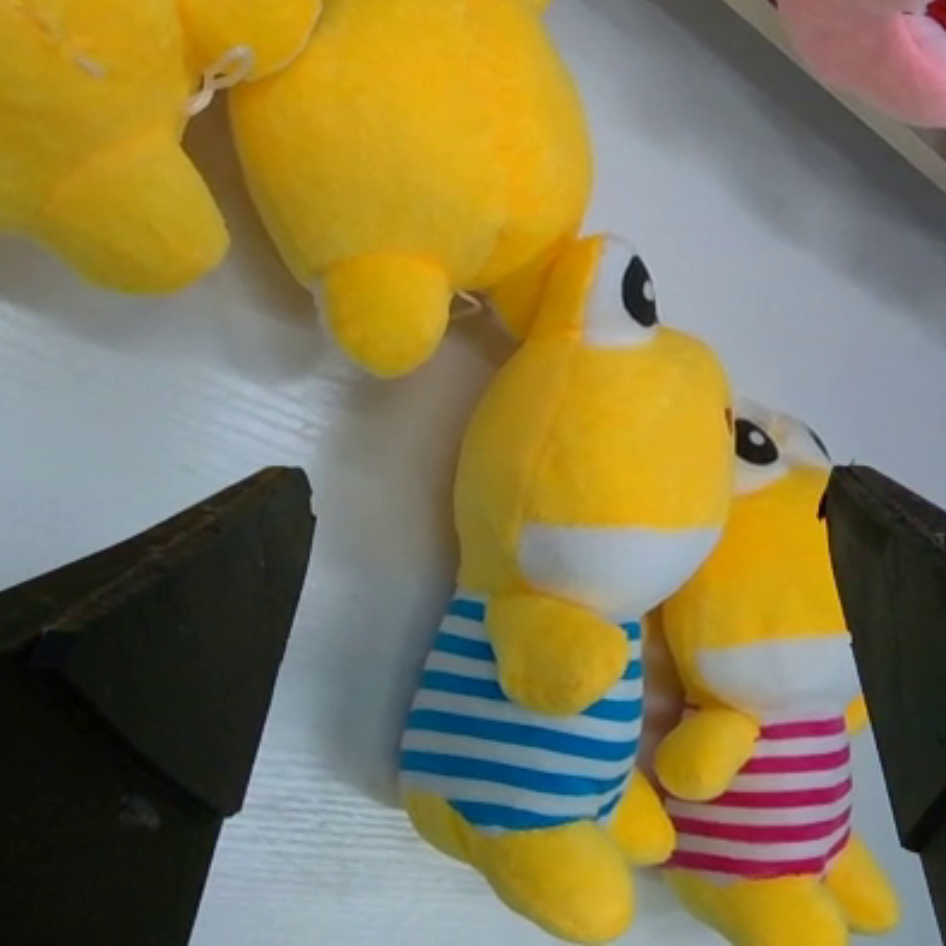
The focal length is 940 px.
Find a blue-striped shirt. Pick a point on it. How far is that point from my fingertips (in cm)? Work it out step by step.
Where the fingertips would meet: at (567, 486), depth ~ 14.9 cm
Blue-striped shirt: at (515, 767), depth ~ 26.8 cm
Ahead = object depth - fingertip depth = 26.8 - 14.9 = 11.9 cm
Right of the fingertips ~ -2.0 cm
Down from the fingertips ~ 9.4 cm
Total distance = sqrt(ahead**2 + right**2 + down**2) = sqrt(11.9**2 + (-2.0)**2 + 9.4**2) = 15.3 cm
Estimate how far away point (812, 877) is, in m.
0.335
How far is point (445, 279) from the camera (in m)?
0.273
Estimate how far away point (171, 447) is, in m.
0.276
